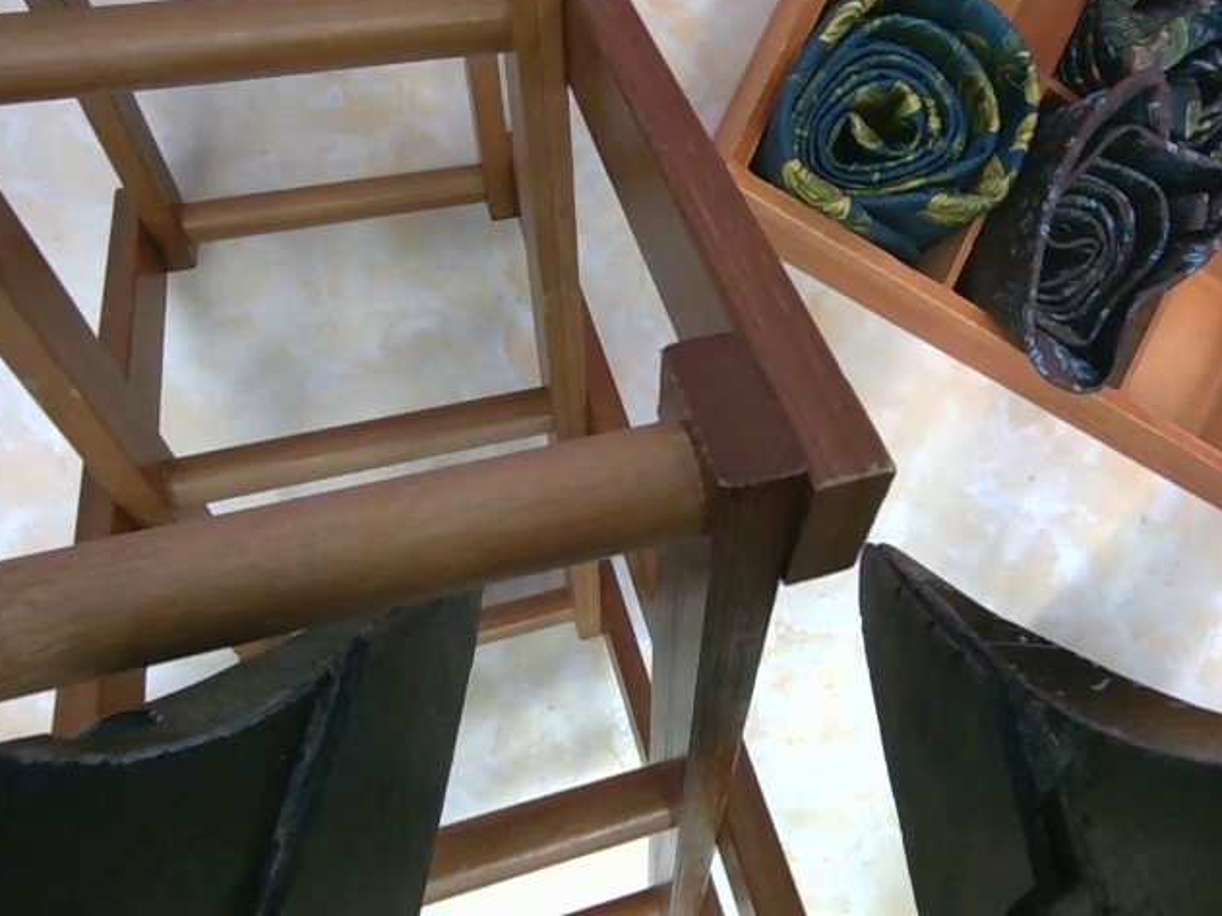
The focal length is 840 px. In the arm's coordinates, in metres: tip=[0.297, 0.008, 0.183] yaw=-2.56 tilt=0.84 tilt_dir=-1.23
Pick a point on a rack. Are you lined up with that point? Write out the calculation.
Rack: pixel (729, 494)
Spot straight below the gripper: (666, 560)
Error right in the picture ≈ -0.012 m, ignoring height (the point only appears right of the landing spot because of the viewpoint)
Error up in the picture ≈ 0.020 m
Picture right, in the arm's axes = (cos(yaw), sin(yaw)) = (cos(-2.56), sin(-2.56)) = (-0.836, -0.549)
Picture up, in the arm's axes = (-sin(yaw), cos(yaw)) = (0.549, -0.836)
Move = error right * picture right + error up * picture up = -0.012 * (-0.836, -0.549) + 0.020 * (0.549, -0.836) = (0.021, -0.010) m
New position = tip + move = (0.297, 0.008) + (0.021, -0.010) = (0.318, -0.002) m
Length of the move = sqrt(0.021^2 + (-0.010)^2) = 0.023 m
Lined up (within 0.02 m)? 0.023 >= 0.02, so no
